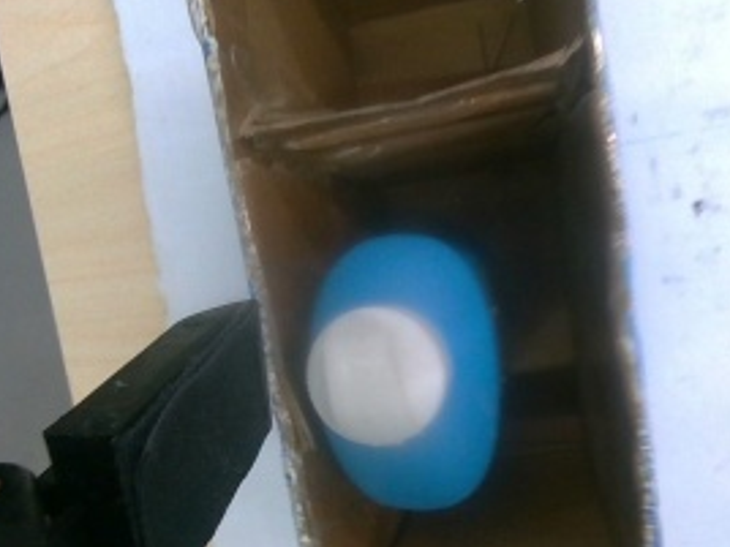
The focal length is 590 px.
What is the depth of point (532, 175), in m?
0.317
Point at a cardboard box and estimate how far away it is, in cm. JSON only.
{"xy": [382, 156], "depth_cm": 22.9}
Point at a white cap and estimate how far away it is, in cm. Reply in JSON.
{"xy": [377, 357], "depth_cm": 13.1}
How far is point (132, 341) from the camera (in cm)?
36.4
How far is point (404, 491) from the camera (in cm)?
16.0
